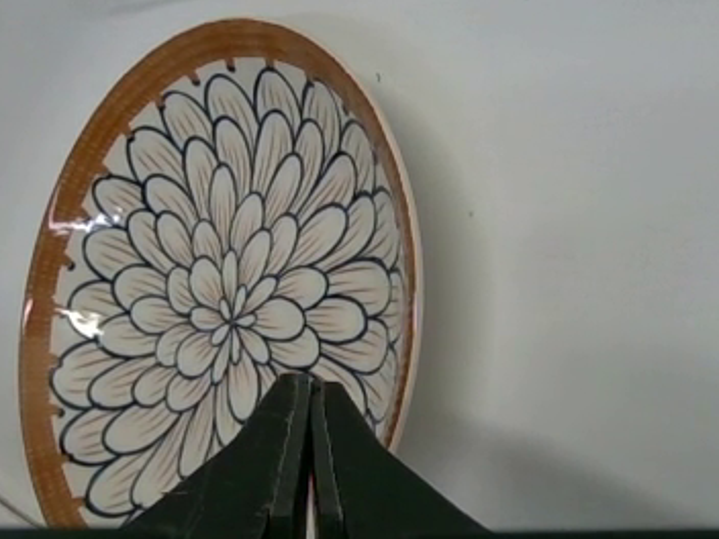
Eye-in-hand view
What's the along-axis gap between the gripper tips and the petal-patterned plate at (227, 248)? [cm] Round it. The forward offset of the petal-patterned plate at (227, 248) from the gripper's fingertips along the approach axis is 12 centimeters.
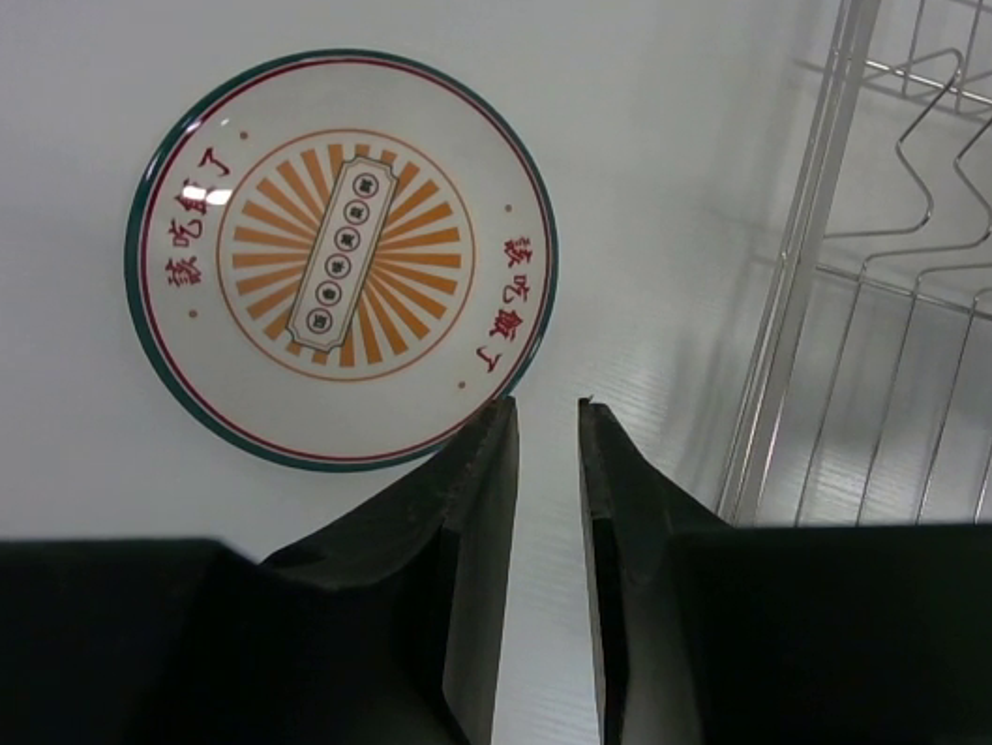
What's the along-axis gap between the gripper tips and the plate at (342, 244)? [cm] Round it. The forward offset of the plate at (342, 244) from the gripper's fingertips along the approach axis is 18 centimeters.
